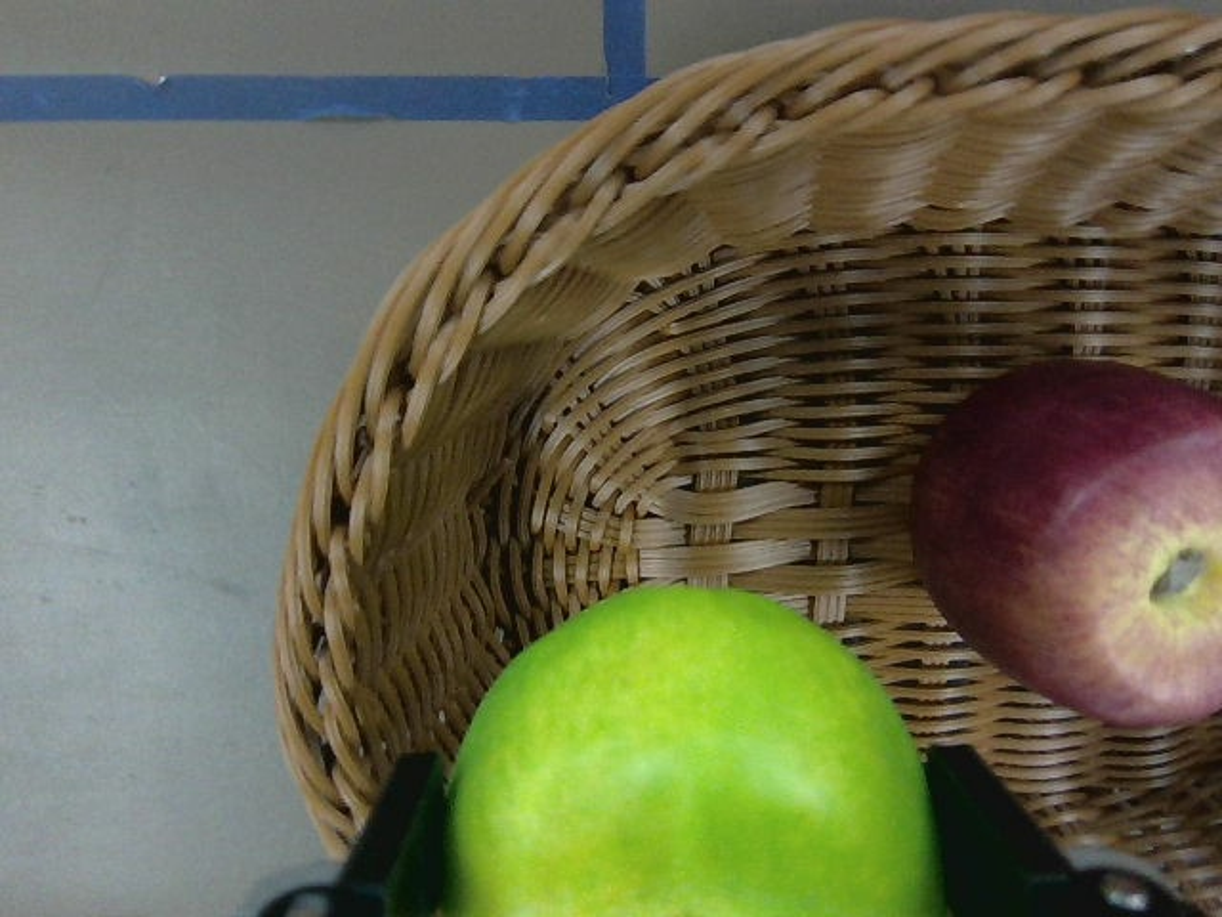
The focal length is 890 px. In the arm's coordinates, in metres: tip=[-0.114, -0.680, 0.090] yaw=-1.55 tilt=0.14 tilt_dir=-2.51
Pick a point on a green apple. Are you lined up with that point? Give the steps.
Green apple: at (667, 707)
Where the gripper would land: (633, 600)
Error right in the picture ~ -0.005 m (as if seen from straight overhead; perspective puts the point's pixel right of the landing spot)
Error up in the picture ~ 0.028 m (as if seen from straight overhead; perspective puts the point's pixel below the landing spot)
Picture right, in the arm's axes = (cos(yaw), sin(yaw)) = (cos(-1.55), sin(-1.55)) = (0.021, -1.000)
Picture up, in the arm's axes = (-sin(yaw), cos(yaw)) = (1.000, 0.021)
Move = error right * picture right + error up * picture up = -0.005 * (0.021, -1.000) + 0.028 * (1.000, 0.021) = (0.028, 0.006) m
New position = tip + move = (-0.114, -0.680) + (0.028, 0.006) = (-0.086, -0.674) m
Distance to move = sqrt(0.028**2 + 0.006**2) = 0.029 m
Lined up (within 0.02 m)? 0.029 >= 0.02, so no
